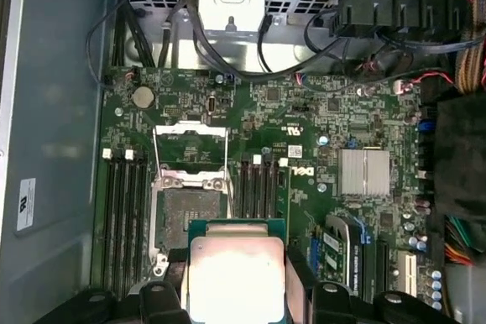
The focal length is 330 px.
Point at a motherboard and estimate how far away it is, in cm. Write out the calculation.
Position in the image: (199, 144)
Edge pixels: (96, 181), (419, 191)
Apparent span = √((419 - 96)² + (191 - 181)²) = 323 px
Actual span ≈ 30.2 cm
Distance from the camera = focal length × actual span / apparent span = 330 × 30.2 / 323 = 30.9 cm
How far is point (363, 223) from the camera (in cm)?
30.4
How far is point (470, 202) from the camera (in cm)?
24.6
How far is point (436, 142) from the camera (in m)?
0.287
